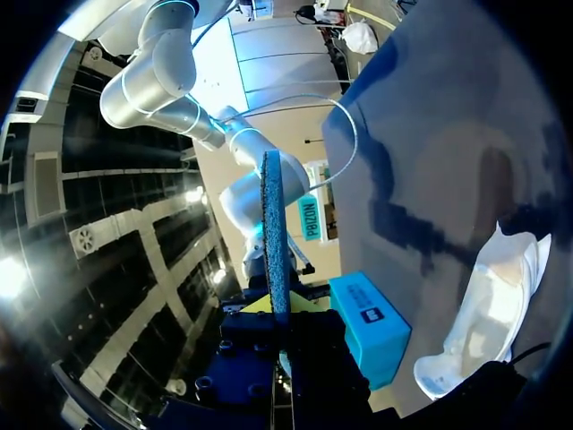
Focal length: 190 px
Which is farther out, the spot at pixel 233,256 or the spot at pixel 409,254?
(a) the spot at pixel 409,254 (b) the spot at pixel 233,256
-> b
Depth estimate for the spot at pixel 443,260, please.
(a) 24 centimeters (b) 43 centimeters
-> a
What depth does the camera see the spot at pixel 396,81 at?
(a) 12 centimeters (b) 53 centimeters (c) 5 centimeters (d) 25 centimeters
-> d
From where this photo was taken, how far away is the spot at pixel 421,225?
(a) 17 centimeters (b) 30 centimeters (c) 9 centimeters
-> b
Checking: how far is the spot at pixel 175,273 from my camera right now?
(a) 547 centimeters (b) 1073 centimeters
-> a
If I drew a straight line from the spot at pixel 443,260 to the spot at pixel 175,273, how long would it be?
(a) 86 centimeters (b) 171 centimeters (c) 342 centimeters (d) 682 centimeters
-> d
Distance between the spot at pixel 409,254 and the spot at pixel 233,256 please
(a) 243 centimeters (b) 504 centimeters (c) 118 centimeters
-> a
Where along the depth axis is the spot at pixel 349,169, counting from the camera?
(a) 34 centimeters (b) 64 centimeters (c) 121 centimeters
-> b
